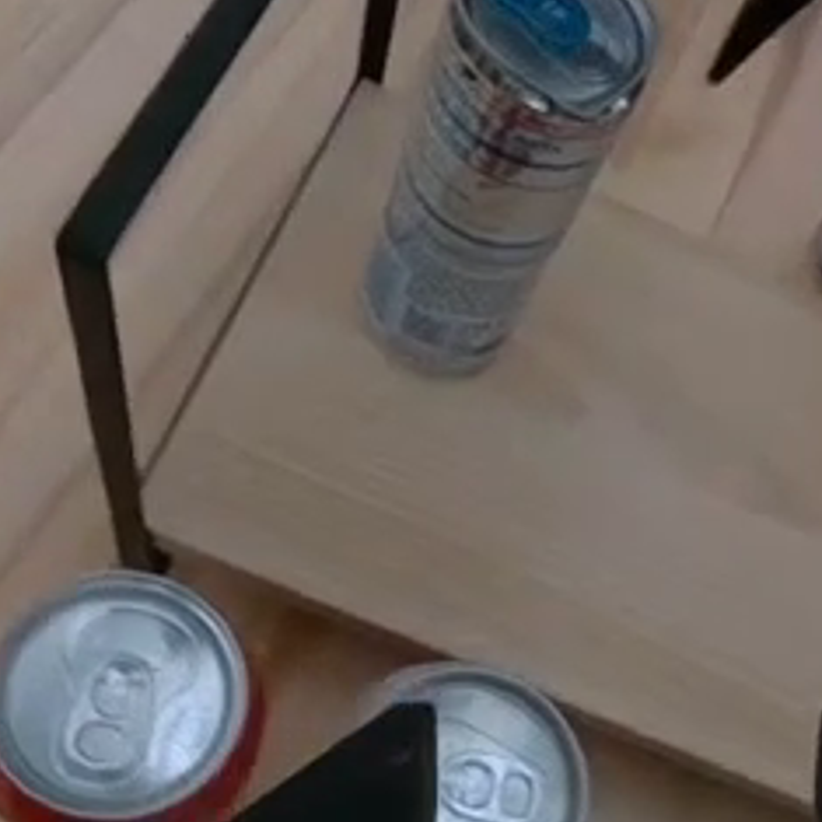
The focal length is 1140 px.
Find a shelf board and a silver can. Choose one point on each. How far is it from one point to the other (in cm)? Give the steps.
Shelf board: at (729, 519), depth ≈ 39.9 cm
Silver can: at (543, 54), depth ≈ 27.3 cm
Gap in the image plane ≈ 12.6 cm
Depth gap = 39.9 - 27.3 = 12.6 cm
Straight-line distance = √(gap in the image plane² + depth gap²) = √(12.6² + 12.6²) = 17.8 cm
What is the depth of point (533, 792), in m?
0.263
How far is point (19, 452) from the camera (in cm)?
37.8
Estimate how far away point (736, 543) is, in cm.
39.7
